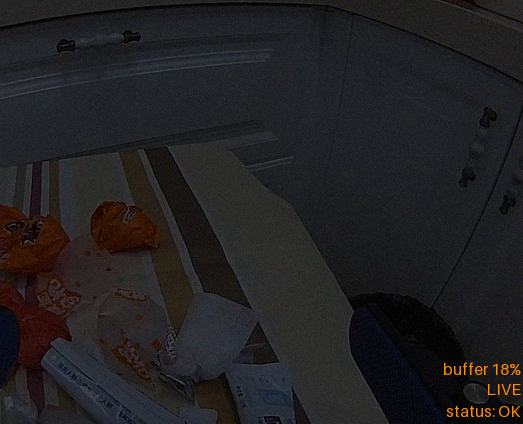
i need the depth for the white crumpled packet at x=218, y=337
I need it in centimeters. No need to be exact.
Approx. 23 cm
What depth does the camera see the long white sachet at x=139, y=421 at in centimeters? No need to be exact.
Approx. 19 cm
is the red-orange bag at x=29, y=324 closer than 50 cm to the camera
Yes
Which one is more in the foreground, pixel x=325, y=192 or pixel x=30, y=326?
Pixel x=30, y=326
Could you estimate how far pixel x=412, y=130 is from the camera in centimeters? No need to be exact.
Approx. 61 cm
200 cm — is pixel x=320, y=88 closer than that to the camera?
Yes
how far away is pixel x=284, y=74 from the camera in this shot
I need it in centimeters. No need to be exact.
Approx. 71 cm
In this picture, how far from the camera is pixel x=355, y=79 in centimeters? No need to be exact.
Approx. 68 cm
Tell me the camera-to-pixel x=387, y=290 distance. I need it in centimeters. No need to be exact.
Approx. 75 cm
